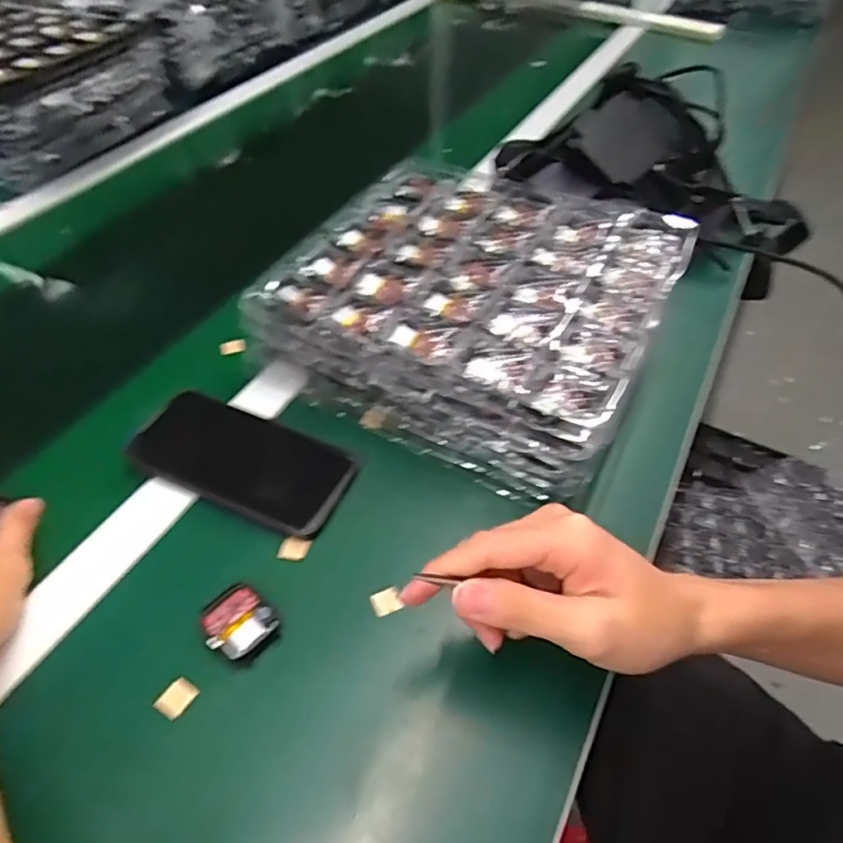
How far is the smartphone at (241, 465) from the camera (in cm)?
43.9
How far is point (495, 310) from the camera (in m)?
0.463
